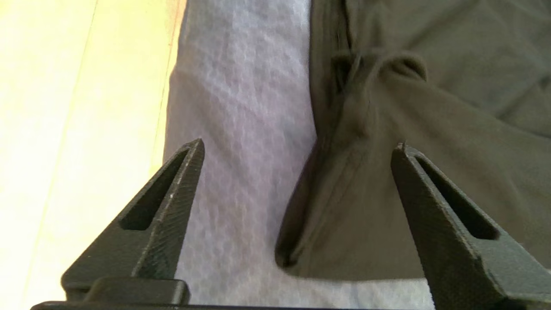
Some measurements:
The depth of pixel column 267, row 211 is 0.19 metres.
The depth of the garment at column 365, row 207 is 0.19 metres.
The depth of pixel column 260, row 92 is 0.20 metres.
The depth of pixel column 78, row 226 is 0.68 metres.
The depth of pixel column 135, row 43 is 0.81 metres.
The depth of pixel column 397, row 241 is 0.19 metres.
